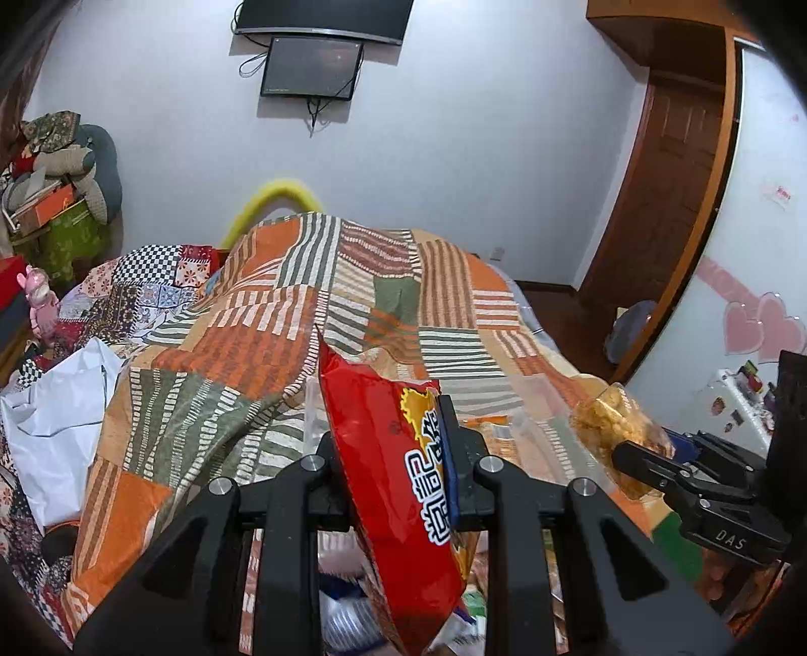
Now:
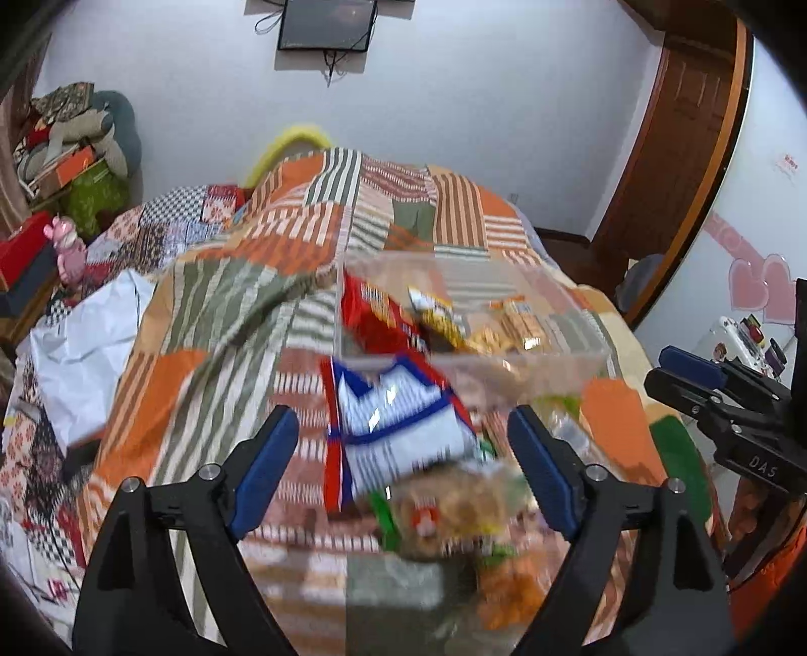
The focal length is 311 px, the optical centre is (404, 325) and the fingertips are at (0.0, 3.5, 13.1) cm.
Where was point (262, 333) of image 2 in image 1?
[227, 469]
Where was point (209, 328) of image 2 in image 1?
[168, 461]
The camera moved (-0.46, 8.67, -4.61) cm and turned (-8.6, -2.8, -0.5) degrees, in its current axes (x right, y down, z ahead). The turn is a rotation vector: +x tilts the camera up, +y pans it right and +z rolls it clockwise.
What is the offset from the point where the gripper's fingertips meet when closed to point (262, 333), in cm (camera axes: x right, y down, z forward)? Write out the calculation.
In image 1: (227, 469)
Lens distortion: too large to triangulate
Estimated depth ≈ 30.1 cm
Right of the camera ≈ -14.9 cm
Down from the camera ≈ 0.8 cm
Offset = (right, down, depth) - fingertips = (-14.9, 0.8, 30.1) - (0.0, 3.5, 13.1) = (-14.9, -2.7, 17.0) cm
Between the fingers? no
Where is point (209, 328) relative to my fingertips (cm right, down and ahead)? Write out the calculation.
In image 1: (168, 461)
Lens distortion: too large to triangulate
Estimated depth ≈ 27.3 cm
Right of the camera ≈ -20.1 cm
Down from the camera ≈ 0.3 cm
Offset = (right, down, depth) - fingertips = (-20.1, 0.3, 27.3) - (0.0, 3.5, 13.1) = (-20.1, -3.2, 14.2) cm
Between the fingers? no
